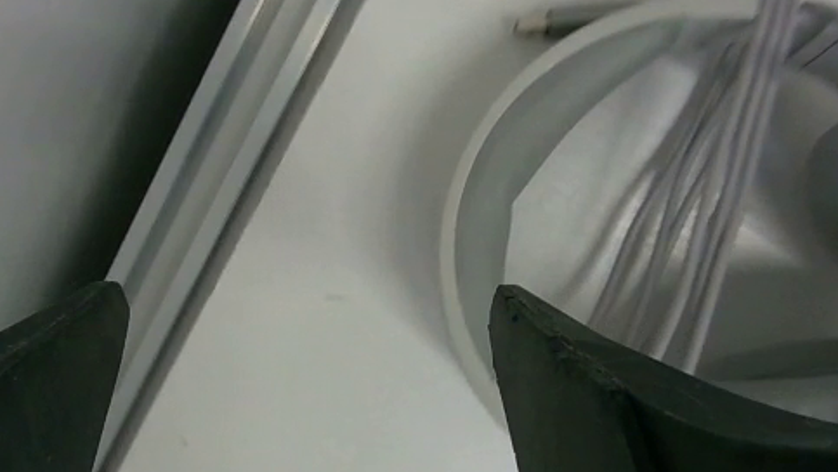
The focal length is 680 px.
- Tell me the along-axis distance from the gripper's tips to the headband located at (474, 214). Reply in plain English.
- 0.105 meters ahead.
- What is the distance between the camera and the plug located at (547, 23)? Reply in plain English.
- Roughly 0.267 meters from the viewpoint.
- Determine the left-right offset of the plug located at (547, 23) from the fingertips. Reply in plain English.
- That's 0.092 meters to the right.
